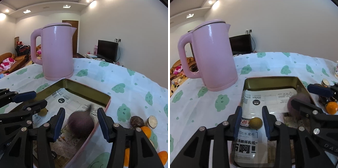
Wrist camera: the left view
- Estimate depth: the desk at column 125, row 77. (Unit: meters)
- 0.308 meters.
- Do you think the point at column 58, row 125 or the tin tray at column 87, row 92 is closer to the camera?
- The point at column 58, row 125.
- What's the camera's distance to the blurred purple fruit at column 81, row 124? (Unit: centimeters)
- 11.2 centimeters.
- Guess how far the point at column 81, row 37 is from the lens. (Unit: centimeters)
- 336.8 centimeters.
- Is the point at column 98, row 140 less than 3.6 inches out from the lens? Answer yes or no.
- No.
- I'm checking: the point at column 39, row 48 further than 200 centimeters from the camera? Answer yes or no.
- Yes.
